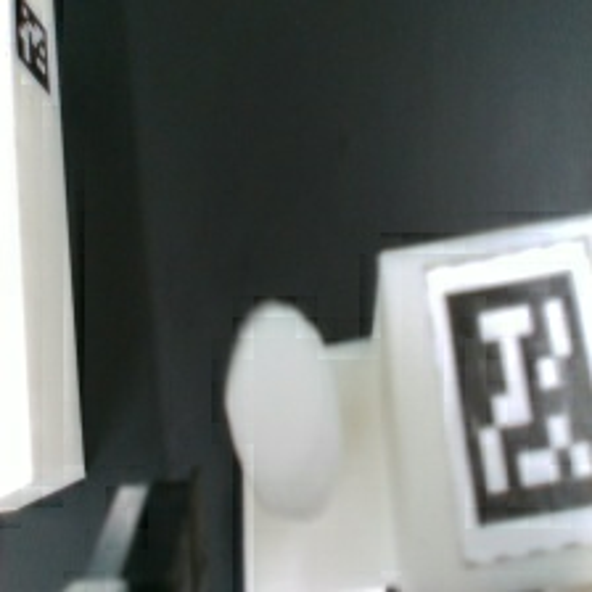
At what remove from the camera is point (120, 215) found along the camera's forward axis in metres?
0.19

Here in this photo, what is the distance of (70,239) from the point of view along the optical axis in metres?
0.19

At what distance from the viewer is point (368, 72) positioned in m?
0.18

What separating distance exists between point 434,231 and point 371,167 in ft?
0.10

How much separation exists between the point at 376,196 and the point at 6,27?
0.15m

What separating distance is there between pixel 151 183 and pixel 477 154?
0.14 meters

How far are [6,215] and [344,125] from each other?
13.4cm

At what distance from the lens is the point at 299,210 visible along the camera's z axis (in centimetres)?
17.8

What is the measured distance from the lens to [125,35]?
19.9cm

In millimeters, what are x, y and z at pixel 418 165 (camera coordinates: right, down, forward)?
(50, -30, 175)

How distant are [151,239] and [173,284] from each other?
1.6cm

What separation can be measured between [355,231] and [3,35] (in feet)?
0.48

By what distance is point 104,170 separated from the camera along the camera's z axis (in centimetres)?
19.1

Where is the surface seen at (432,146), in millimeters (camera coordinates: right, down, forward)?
(55, -34, 176)

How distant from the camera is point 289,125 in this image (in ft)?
0.60

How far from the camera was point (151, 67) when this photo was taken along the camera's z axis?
7.68 inches

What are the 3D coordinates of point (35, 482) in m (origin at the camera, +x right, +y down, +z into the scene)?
(-0.092, 0.037, 0.145)

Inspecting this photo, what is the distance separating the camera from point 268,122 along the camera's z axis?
18.5 cm
